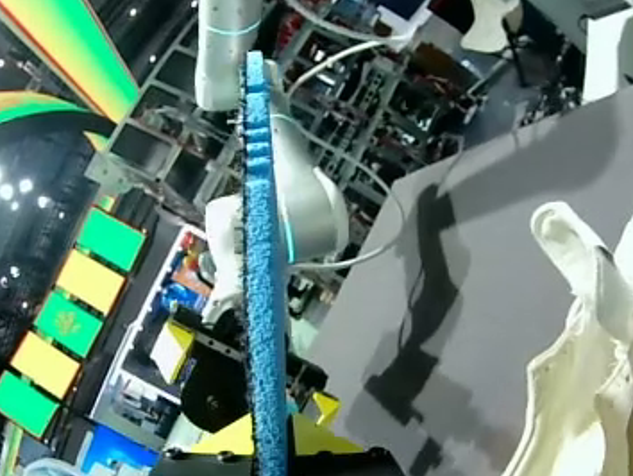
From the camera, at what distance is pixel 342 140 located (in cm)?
265.6

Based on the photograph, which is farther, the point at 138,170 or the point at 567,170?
the point at 138,170

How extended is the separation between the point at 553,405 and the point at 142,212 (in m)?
7.133

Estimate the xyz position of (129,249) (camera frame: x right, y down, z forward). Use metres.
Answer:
(-3.420, 0.155, 6.364)

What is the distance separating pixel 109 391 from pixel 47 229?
3.203m

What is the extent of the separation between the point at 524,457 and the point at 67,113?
20.201ft

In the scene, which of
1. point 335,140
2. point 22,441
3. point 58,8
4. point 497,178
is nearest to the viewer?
point 497,178

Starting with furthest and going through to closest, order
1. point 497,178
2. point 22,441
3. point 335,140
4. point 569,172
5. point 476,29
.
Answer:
point 22,441 → point 335,140 → point 476,29 → point 497,178 → point 569,172

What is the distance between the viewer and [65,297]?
5.907m

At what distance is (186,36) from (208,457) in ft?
9.082

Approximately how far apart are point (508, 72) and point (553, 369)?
286.4cm

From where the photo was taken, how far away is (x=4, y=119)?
3.343m

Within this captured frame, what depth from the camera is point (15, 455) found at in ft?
15.109

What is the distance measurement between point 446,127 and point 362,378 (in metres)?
2.814

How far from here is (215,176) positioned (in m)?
2.290

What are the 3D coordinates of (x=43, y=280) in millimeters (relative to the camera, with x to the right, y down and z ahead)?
(-5409, 702, 6089)

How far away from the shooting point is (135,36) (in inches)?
202.90

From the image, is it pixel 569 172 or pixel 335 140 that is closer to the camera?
pixel 569 172

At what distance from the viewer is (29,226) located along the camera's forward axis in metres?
5.178

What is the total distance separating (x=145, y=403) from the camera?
18.949 ft

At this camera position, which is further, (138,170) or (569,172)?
(138,170)

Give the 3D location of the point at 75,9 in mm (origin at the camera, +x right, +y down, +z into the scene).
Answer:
(-2829, -2907, 3308)

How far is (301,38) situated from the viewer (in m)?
2.447
